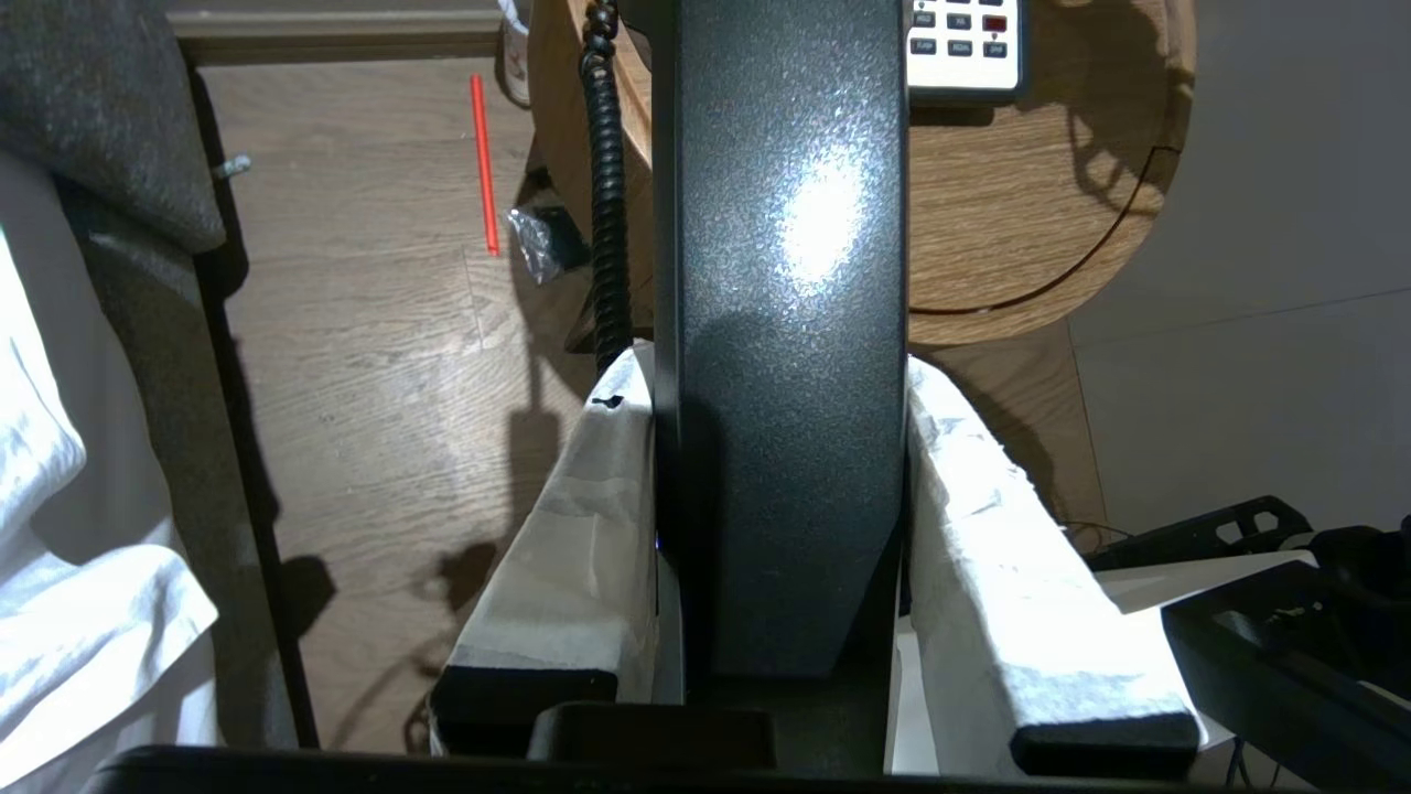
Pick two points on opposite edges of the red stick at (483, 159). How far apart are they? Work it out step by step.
Actual size ≈ 23.7 cm
Edges: (475, 74), (494, 256)
Apparent size = √((494 - 475)² + (256 - 74)²) = 183 px
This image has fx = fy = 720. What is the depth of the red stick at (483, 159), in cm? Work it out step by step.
Distance from the camera = focal length × actual size / apparent size = 720 × 23.7 / 183 = 93.2 cm
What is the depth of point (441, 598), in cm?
84.2
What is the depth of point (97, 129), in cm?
45.8
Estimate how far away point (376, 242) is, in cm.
85.2
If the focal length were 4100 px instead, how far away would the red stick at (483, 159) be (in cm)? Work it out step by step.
Distance from the camera = focal length × actual size / apparent size = 4100 × 23.7 / 183 = 531.0 cm
